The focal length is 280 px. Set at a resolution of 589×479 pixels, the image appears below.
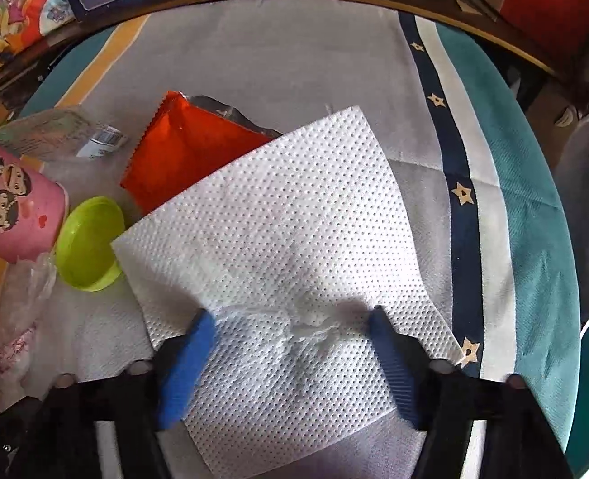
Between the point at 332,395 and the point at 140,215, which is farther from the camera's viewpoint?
the point at 140,215

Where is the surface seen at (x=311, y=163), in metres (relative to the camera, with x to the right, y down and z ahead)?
(0.006, -0.028, 0.100)

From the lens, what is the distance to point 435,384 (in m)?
0.066

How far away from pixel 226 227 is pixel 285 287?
0.034 metres

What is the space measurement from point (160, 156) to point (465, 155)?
18.6cm

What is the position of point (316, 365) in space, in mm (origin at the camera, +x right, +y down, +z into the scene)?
(10, 55, 112)

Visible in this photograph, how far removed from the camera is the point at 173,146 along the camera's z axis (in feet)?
0.386

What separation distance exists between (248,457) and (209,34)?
1.106ft

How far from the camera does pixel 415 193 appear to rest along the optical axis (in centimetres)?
14.7

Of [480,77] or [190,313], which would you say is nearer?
[190,313]

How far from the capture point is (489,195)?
0.147 m

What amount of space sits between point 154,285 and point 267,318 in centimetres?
5.4

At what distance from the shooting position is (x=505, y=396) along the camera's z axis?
0.178 feet

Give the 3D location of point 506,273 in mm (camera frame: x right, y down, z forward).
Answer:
(125, 19, 129)

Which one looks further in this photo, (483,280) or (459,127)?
(459,127)

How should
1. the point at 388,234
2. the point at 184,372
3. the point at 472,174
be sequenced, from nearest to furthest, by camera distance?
the point at 184,372
the point at 388,234
the point at 472,174

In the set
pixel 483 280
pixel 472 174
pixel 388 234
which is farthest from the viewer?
pixel 472 174

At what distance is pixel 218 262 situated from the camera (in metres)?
0.107

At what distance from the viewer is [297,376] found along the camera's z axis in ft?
0.364

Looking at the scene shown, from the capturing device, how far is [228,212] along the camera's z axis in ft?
0.329

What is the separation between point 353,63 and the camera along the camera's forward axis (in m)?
0.193

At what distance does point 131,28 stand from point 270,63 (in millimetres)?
239

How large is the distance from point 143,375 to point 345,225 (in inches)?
3.43
